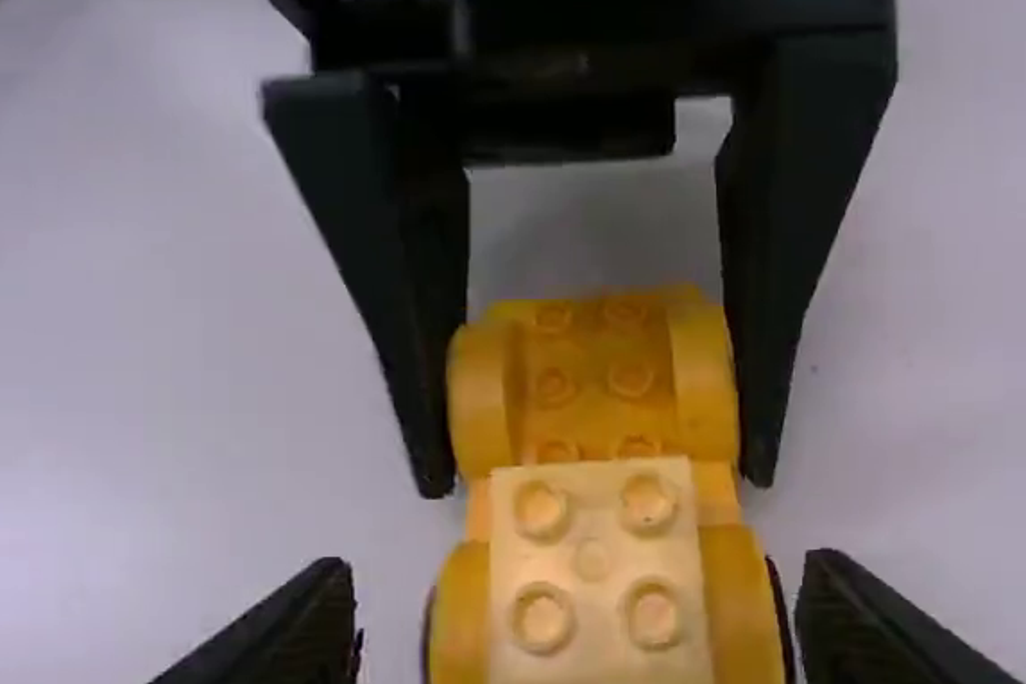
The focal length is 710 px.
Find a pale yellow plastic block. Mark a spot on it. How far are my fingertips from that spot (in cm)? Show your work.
Where the fingertips would meet: at (580, 593), depth: about 9.5 cm
Pale yellow plastic block: at (598, 622), depth: about 10.6 cm
Ahead = object depth - fingertip depth = 10.6 - 9.5 = 1.1 cm
Right of the fingertips: about 0.3 cm
Down from the fingertips: about 0.8 cm
Straight-line distance = sqrt(ahead^2 + right^2 + down^2) = sqrt(1.1^2 + 0.3^2 + 0.8^2) = 1.4 cm
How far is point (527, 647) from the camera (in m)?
0.105
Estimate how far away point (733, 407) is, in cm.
13.1
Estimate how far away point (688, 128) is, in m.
0.211
